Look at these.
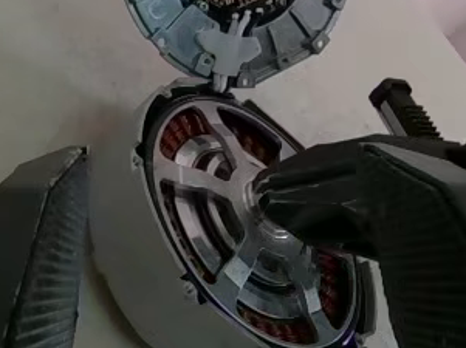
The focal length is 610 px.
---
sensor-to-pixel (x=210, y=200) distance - 16.9 cm
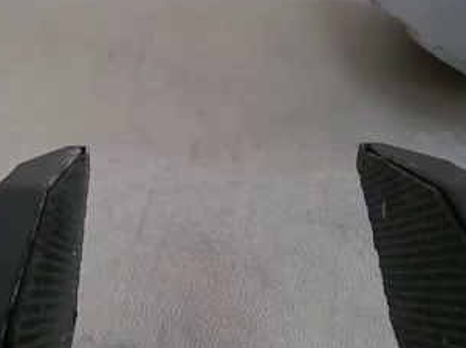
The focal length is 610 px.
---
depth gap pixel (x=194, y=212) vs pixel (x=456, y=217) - 9.8 cm
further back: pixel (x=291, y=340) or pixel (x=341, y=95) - pixel (x=341, y=95)
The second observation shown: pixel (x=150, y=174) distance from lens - 17.9 cm
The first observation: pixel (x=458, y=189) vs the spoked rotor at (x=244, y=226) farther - the spoked rotor at (x=244, y=226)
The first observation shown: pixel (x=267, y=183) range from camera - 15.0 cm
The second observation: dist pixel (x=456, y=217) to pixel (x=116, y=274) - 9.8 cm
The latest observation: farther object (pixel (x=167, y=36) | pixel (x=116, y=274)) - pixel (x=167, y=36)
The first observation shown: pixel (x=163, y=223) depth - 14.8 cm
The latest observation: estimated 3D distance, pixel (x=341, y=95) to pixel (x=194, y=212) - 8.2 cm
